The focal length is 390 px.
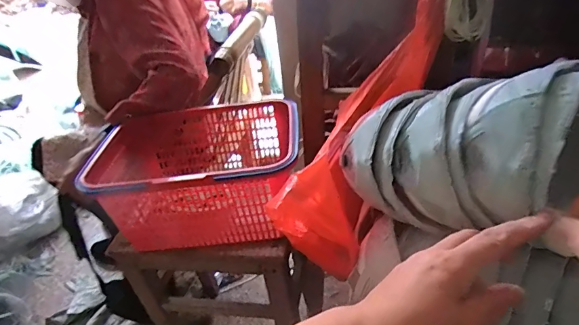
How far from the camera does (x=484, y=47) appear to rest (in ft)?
1.419

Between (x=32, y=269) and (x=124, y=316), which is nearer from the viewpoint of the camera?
(x=124, y=316)

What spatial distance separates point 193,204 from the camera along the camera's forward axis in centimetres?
60.9

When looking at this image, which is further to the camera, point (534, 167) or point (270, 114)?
point (270, 114)

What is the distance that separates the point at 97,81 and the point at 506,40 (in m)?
0.926

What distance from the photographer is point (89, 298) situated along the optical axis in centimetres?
110.9

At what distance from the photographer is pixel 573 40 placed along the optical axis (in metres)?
0.409

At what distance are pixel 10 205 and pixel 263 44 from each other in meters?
1.499

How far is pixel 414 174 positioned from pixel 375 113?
0.091m

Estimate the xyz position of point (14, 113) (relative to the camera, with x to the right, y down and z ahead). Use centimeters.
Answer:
(-162.4, -29.0, 232.7)

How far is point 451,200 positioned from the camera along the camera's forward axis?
36.5 centimetres

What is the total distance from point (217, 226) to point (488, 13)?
1.577 feet

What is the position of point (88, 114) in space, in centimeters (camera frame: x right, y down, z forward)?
(-54.4, -12.9, 106.6)

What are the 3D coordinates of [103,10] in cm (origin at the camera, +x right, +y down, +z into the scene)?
(-39.4, -32.2, 83.4)

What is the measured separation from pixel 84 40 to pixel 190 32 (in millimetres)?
247

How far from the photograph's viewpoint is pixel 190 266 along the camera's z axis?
675 mm

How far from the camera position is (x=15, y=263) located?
1217mm

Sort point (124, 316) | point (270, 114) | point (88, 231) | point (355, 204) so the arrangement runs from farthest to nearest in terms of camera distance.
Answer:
point (88, 231) → point (124, 316) → point (270, 114) → point (355, 204)

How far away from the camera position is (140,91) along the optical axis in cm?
77.3

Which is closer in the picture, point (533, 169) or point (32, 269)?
point (533, 169)

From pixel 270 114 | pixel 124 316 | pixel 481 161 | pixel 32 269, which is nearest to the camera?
pixel 481 161

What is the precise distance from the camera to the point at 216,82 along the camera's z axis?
90.4 cm

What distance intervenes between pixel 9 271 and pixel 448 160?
1.293 meters
